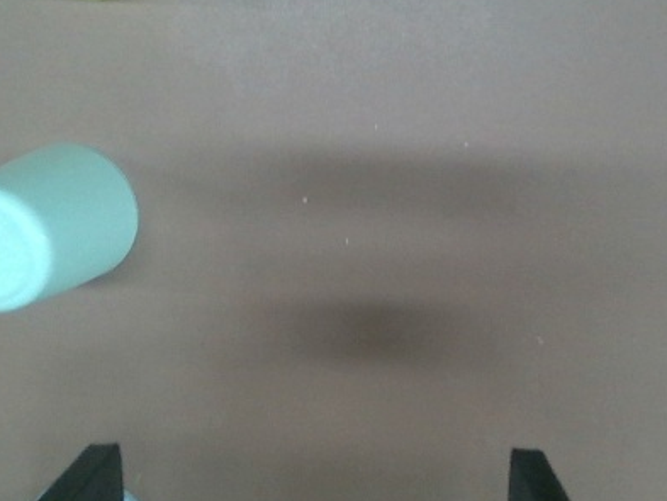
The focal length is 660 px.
If the camera turned toward the mint green cup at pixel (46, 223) and badly overshot, from which edge of the view would the mint green cup leave, left or right? right
To centre the mint green cup in the photo, should the mint green cup be slid left or right, as seen from the camera? right
